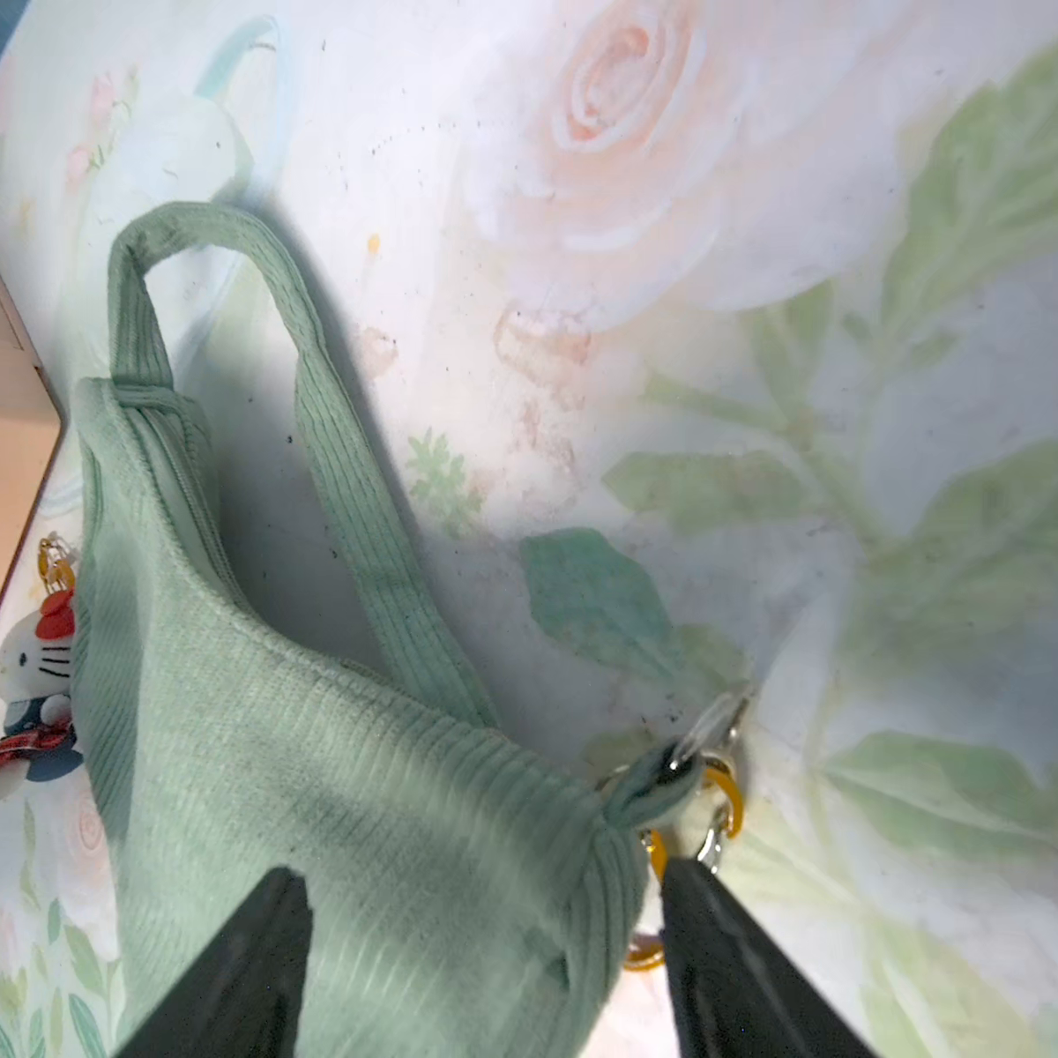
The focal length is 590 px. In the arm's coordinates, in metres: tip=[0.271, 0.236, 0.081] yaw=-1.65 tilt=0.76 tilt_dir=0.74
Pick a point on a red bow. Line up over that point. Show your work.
Red bow: at (57, 616)
Where the gripper would land: (631, 767)
Error right in the picture ≈ -0.267 m
Error up in the picture ≈ 0.024 m
Picture right, in the arm's axes = (cos(yaw), sin(yaw)) = (cos(-1.65), sin(-1.65)) = (-0.079, -0.997)
Picture up, in the arm's axes = (-sin(yaw), cos(yaw)) = (0.997, -0.079)
Move = error right * picture right + error up * picture up = -0.267 * (-0.079, -0.997) + 0.024 * (0.997, -0.079) = (0.045, 0.264) m
Target = tip + move = (0.271, 0.236) + (0.045, 0.264) = (0.316, 0.500) m
Length of the move = sqrt(0.045^2 + 0.264^2) = 0.268 m
Already lined up (within 0.02 m)? 0.268 >= 0.02, so no
